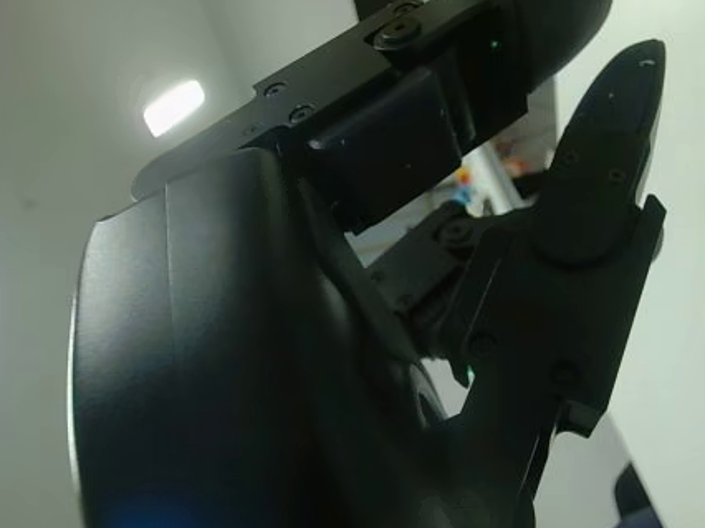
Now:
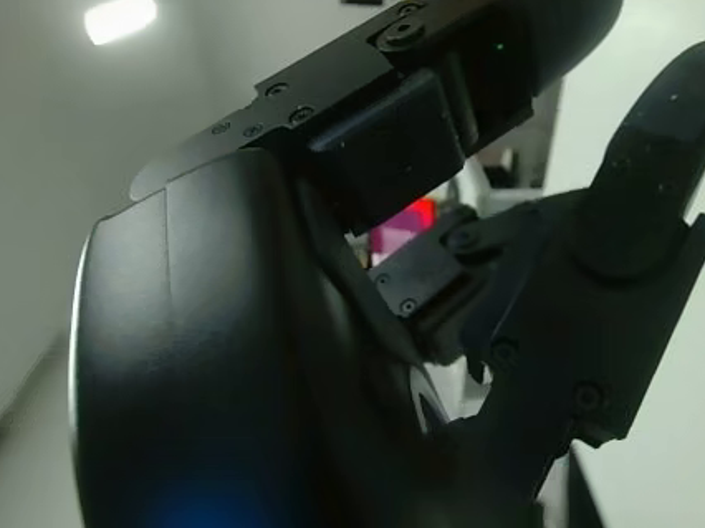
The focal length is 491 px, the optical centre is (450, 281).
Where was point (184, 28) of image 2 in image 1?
[230, 102]
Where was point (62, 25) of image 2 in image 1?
[124, 121]
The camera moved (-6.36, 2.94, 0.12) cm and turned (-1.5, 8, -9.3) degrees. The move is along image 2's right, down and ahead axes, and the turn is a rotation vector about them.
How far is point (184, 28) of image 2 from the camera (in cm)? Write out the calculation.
Match in image 1: (230, 102)
Lens distortion: small
With the camera's turn undone = (230, 102) rotated by (1.5, -8, 9.3) degrees = (176, 32)
Parallax in x = 176 - 184 = -8 px, too small to triangulate
Depth ≈ 377.3 cm
